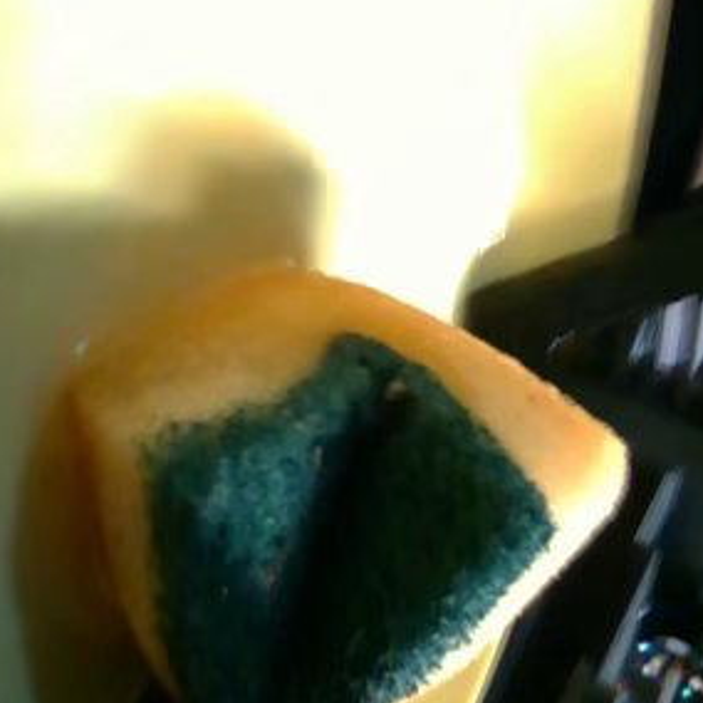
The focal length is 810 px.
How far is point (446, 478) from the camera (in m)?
0.07
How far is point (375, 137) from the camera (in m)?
0.10
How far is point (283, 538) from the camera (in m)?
0.07
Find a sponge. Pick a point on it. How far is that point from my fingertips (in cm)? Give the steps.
Where the fingertips would meet: at (244, 661), depth: about 9.5 cm
Sponge: at (355, 483), depth: about 7.5 cm
Forward = object depth - fingertip depth = 7.5 - 9.5 = -2.0 cm
Right of the fingertips: about 1.0 cm
Down from the fingertips: about -2.4 cm
Straight-line distance = sqrt(forward^2 + right^2 + down^2) = sqrt((-2.0)^2 + 1.0^2 + (-2.4)^2) = 3.3 cm
